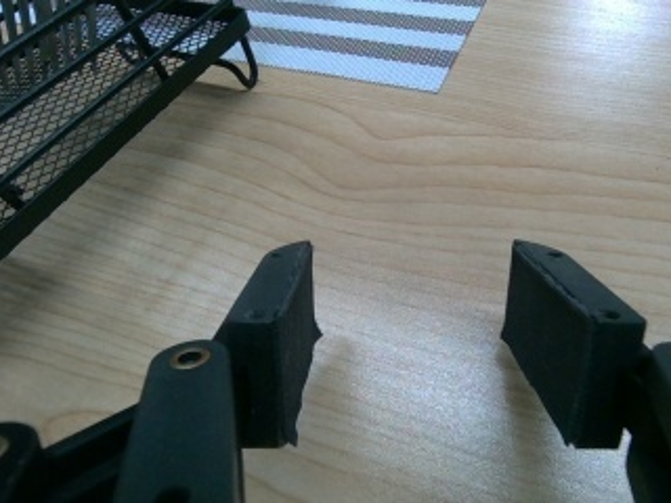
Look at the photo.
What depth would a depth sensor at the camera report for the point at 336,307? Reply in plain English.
The point at 336,307 is at a depth of 12.5 centimetres.
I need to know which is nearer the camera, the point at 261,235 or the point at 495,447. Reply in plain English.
From the camera's viewpoint, the closer of the point at 261,235 and the point at 495,447 is the point at 495,447.
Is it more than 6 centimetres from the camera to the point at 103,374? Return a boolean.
True
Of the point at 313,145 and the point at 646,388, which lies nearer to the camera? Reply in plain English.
Between the point at 646,388 and the point at 313,145, the nearer to the camera turns out to be the point at 646,388.
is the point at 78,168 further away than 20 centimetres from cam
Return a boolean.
False
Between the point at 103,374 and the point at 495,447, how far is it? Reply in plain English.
Measured in 3D, the distance from the point at 495,447 to the point at 103,374 is 10.2 centimetres.
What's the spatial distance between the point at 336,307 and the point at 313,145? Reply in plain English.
distance from the point at 336,307 to the point at 313,145 is roughly 6.5 centimetres
